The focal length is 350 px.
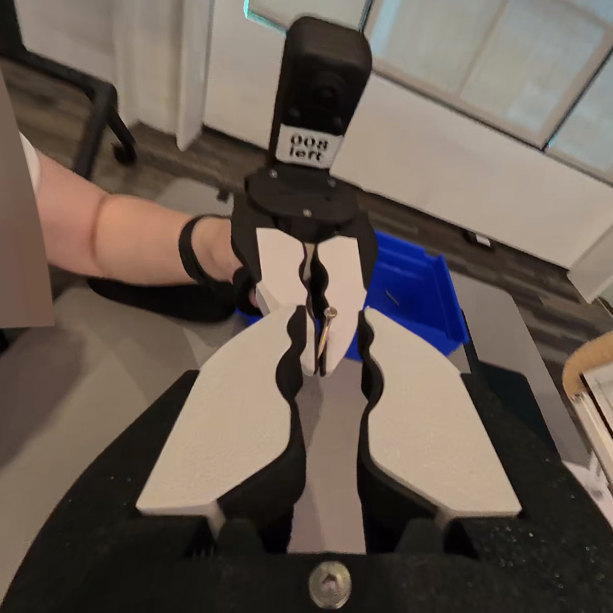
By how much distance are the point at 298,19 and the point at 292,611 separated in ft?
0.75

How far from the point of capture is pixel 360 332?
11.5 cm

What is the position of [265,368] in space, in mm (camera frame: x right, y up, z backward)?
(-10, -17, -94)

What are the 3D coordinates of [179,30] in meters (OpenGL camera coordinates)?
(-0.714, 1.581, -2.296)

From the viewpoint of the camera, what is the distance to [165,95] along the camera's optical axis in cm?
250.4

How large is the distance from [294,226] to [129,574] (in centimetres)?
19.9

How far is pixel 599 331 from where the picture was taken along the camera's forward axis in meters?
2.54

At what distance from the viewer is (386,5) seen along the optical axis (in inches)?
92.13

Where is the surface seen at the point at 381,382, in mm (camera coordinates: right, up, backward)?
(20, -20, -88)

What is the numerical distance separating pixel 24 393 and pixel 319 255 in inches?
12.72

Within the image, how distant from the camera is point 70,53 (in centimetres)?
255.6

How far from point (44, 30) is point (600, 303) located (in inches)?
179.49

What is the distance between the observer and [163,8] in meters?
2.24

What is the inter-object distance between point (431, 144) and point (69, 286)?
2804mm

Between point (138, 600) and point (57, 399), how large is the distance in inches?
14.79

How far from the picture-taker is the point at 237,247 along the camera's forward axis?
0.669 ft

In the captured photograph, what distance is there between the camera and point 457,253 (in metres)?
2.73

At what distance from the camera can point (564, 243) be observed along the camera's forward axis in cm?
301.3
